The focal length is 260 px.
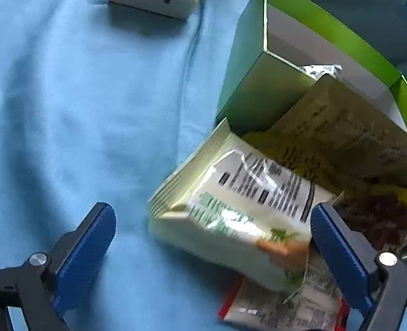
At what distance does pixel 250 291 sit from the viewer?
133 millimetres

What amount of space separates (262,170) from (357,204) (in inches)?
3.38

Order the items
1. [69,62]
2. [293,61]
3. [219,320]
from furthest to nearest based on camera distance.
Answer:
[293,61], [69,62], [219,320]

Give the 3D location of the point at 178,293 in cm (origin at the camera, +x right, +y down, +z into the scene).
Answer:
(-1.4, 6.8, 12.4)

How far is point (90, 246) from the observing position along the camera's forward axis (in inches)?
3.54

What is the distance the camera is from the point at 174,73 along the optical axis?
0.199 meters

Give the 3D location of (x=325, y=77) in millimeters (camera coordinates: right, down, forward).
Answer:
(70, -49, 130)

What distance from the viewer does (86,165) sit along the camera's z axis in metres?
0.133

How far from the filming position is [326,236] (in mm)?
99

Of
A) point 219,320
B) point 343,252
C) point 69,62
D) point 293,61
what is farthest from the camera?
point 293,61

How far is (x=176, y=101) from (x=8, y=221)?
140 mm

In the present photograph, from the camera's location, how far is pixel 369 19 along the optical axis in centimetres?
46.0

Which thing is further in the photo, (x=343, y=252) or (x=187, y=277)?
(x=187, y=277)

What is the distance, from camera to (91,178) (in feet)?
0.430

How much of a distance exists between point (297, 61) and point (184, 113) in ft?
0.663

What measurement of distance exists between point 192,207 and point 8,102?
13.1 cm

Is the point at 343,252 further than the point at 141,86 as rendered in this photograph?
No

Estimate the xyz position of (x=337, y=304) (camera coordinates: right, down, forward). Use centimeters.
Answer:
(8.9, 10.0, 14.2)

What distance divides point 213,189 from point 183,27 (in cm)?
18.0

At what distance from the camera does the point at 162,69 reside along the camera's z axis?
19.6 cm

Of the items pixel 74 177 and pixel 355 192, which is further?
pixel 355 192

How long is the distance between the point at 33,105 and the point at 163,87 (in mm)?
98

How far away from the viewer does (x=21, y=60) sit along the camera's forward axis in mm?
138
